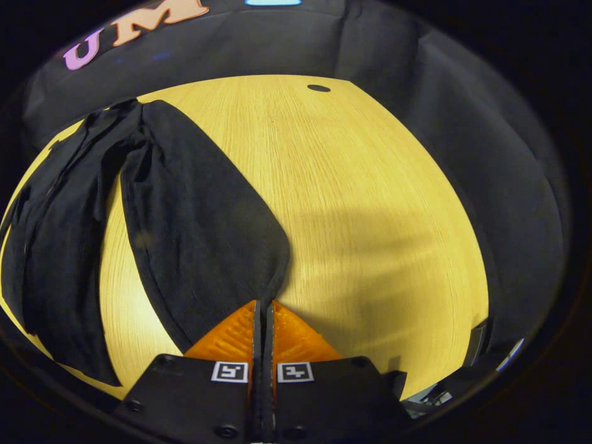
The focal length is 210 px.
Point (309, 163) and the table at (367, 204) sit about 0.083 m from each other.
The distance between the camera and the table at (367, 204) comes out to 0.212 m.
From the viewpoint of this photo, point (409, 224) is 0.207 m away.
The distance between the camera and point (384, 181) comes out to 0.237 m.
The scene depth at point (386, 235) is 0.194 m.
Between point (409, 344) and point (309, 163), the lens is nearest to point (409, 344).
